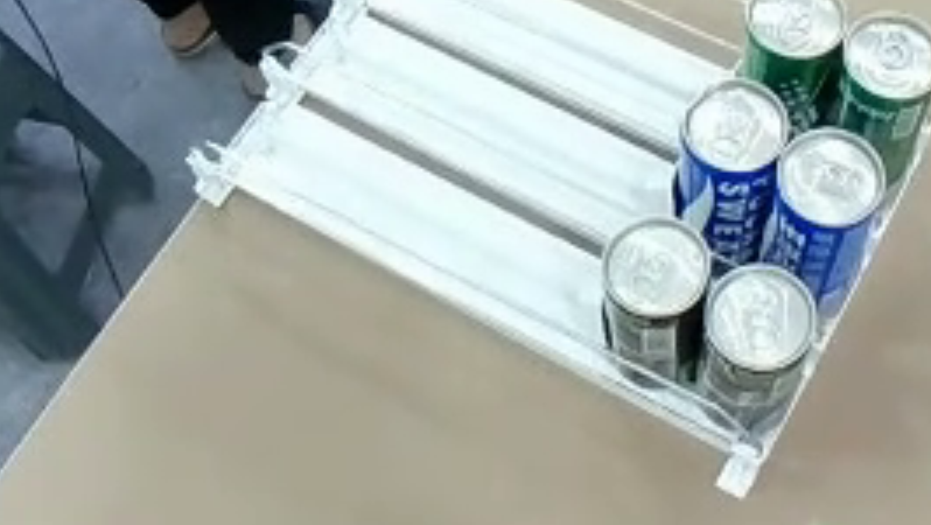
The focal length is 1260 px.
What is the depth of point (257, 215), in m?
0.77
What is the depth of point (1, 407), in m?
1.72
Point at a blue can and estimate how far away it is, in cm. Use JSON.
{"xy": [736, 131], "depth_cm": 59.3}
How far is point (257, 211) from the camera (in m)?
0.77
